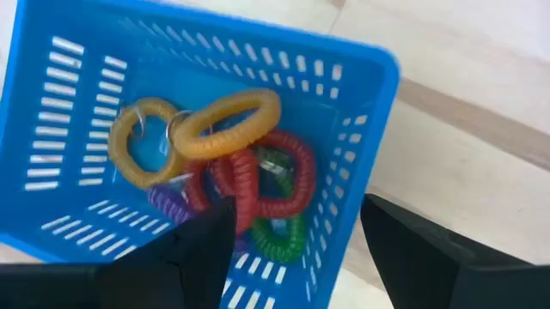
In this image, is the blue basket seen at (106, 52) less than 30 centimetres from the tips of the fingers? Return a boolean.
true
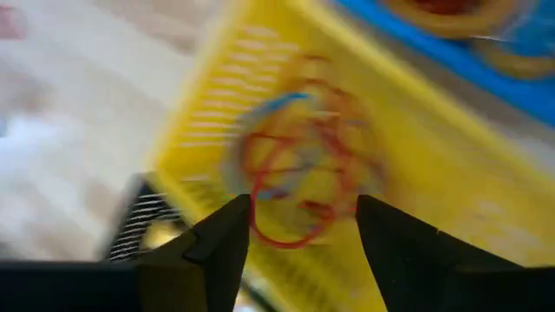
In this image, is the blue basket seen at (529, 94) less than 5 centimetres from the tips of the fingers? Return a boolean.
false
